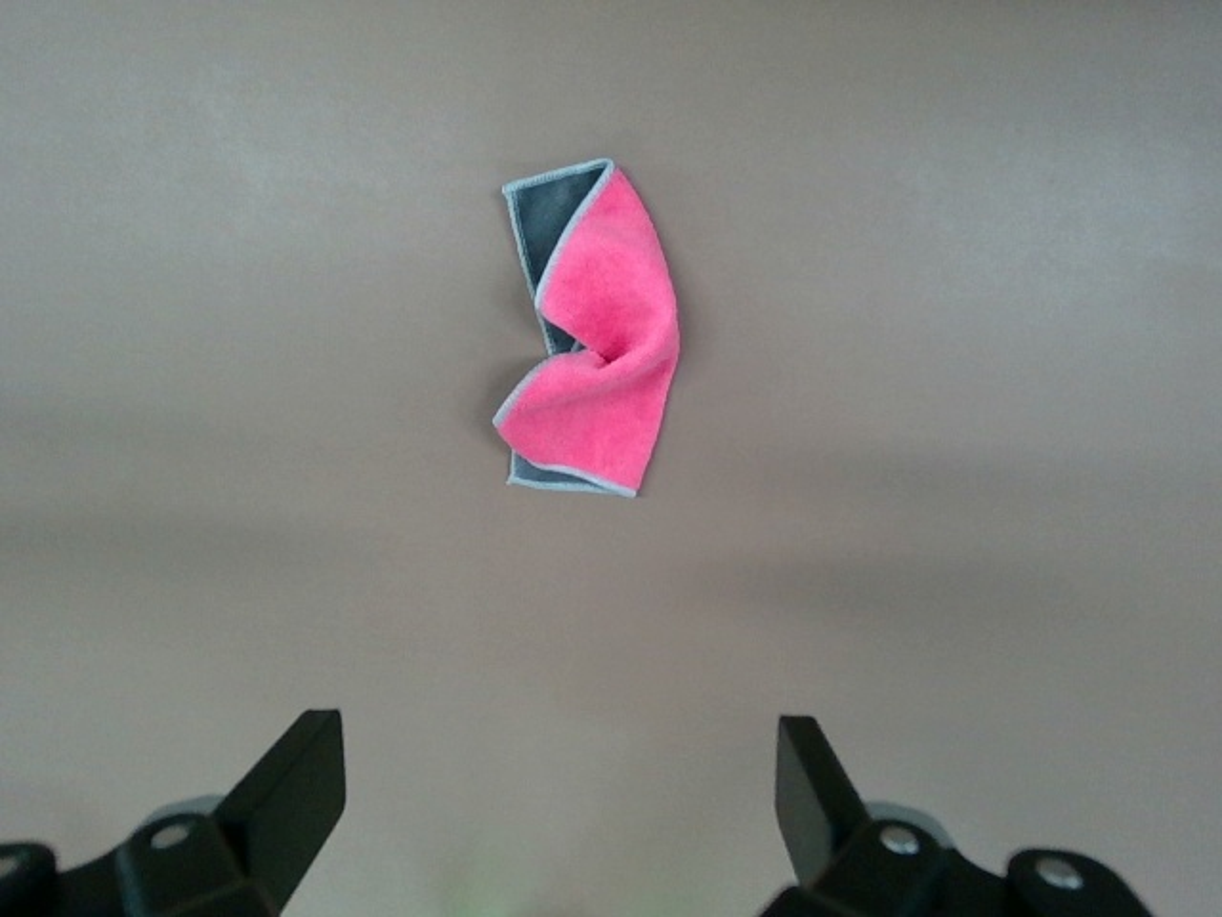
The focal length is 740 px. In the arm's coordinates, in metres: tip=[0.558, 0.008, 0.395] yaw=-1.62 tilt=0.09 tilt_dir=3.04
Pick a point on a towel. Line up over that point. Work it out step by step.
Towel: at (579, 421)
Where the gripper would land: (597, 434)
Gap right in the picture ~ -0.013 m
Gap up in the picture ~ 0.010 m
Picture right, in the arm's axes = (cos(yaw), sin(yaw)) = (cos(-1.62), sin(-1.62)) = (-0.049, -0.999)
Picture up, in the arm's axes = (-sin(yaw), cos(yaw)) = (0.999, -0.049)
Move = gap right * picture right + gap up * picture up = -0.013 * (-0.049, -0.999) + 0.010 * (0.999, -0.049) = (0.011, 0.012) m
Goal = tip + move = (0.558, 0.008) + (0.011, 0.012) = (0.569, 0.020) m
Length of the move = sqrt(0.011**2 + 0.012**2) = 0.016 m
Lined up to begin with (within 0.02 m)? 0.016 < 0.02, so yes
